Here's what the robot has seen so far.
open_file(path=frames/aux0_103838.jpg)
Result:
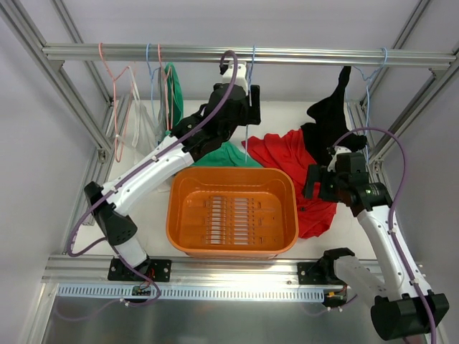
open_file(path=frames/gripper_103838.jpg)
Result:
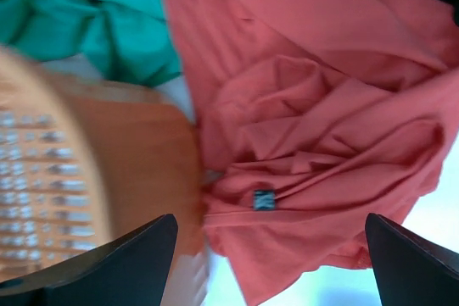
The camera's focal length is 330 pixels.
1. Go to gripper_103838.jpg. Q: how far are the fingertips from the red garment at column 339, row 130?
102 mm
